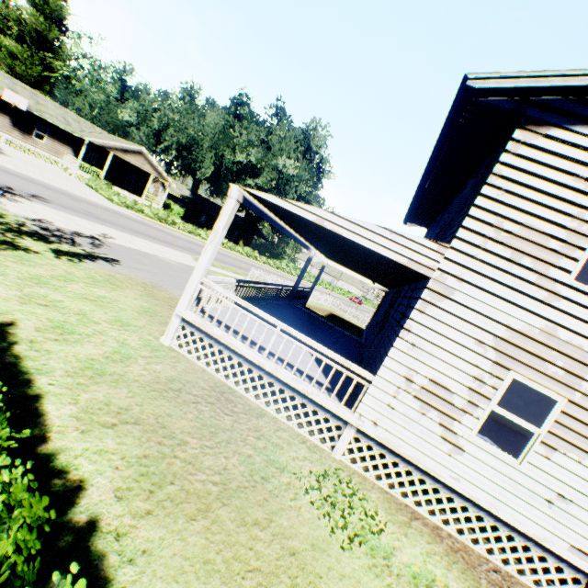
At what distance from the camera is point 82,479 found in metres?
3.56

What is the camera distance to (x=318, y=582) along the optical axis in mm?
3762

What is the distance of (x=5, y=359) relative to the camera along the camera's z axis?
15.4ft

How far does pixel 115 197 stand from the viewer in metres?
28.5

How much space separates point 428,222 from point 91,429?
14.8 meters

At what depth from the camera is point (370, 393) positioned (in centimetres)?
636

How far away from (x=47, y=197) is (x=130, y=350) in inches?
656

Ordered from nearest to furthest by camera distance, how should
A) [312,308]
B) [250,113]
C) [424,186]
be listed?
[424,186] < [312,308] < [250,113]

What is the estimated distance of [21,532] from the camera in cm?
155

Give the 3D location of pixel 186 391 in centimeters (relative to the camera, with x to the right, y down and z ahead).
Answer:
(-225, 206, 619)

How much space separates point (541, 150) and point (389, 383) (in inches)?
213

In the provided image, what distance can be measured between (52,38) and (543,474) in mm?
59242

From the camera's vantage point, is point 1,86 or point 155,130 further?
point 155,130

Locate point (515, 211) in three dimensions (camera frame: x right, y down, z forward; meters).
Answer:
(4.30, -1.59, 5.69)

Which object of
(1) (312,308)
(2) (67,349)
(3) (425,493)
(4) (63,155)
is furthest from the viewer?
(4) (63,155)

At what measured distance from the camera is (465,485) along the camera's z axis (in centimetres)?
589

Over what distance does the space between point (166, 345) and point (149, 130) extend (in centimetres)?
6573

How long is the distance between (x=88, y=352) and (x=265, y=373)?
12.2ft

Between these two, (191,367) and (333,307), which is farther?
(333,307)

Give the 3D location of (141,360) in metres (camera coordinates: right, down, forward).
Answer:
(-3.36, 1.46, 6.45)

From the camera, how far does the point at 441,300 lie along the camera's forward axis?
19.7 feet

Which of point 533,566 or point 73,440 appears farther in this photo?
point 533,566

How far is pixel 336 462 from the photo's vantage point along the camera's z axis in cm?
640
